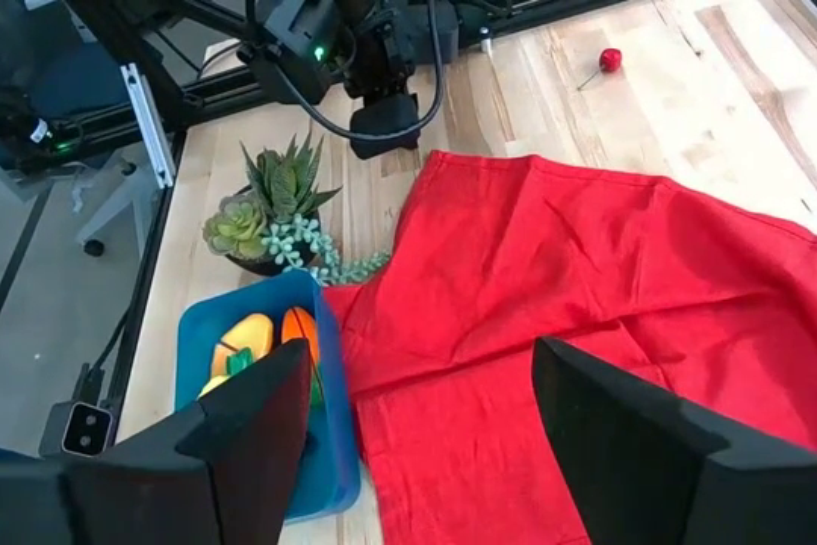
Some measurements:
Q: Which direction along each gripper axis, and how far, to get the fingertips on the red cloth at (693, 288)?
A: right 224 mm / down 84 mm / forward 245 mm
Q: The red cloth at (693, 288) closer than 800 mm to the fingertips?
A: yes
